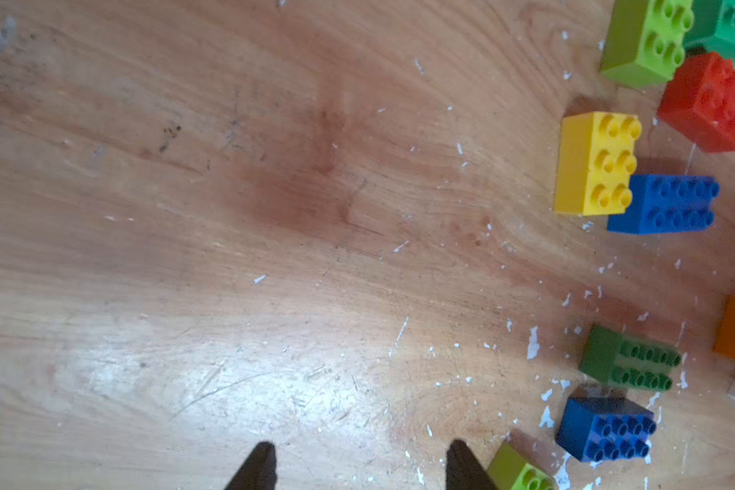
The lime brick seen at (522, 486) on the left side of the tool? no
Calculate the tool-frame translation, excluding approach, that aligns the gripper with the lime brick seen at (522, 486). right: 9.6 cm, down: 11.1 cm
